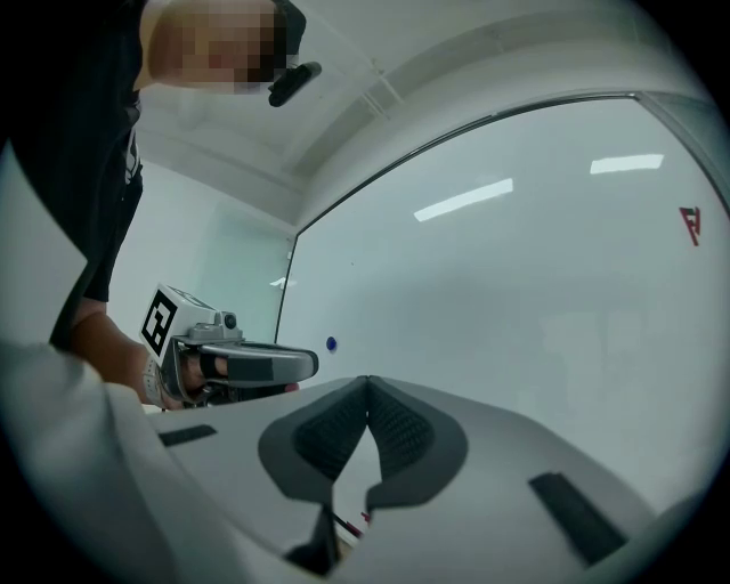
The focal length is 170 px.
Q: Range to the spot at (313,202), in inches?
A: ~71.4 in
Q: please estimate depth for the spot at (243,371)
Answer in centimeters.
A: ~11.8 cm
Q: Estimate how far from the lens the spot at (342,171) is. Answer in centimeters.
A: ~151.5 cm
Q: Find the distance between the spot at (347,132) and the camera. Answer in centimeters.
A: ~170.4 cm
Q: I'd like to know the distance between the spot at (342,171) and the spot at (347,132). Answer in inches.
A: ~32.0 in
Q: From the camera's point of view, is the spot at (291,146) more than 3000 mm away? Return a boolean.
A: false
